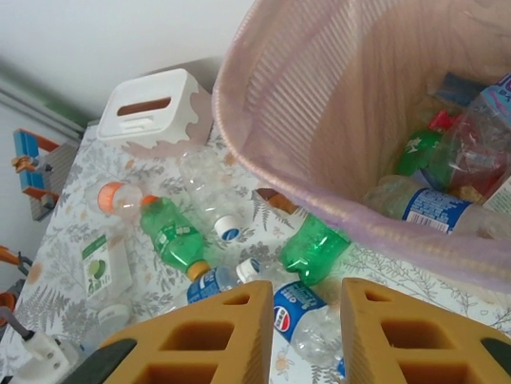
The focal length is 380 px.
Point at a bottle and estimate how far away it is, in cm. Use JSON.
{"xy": [311, 252], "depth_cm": 42.2}
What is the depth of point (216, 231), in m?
0.511
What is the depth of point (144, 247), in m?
0.614
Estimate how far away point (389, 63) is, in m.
0.360
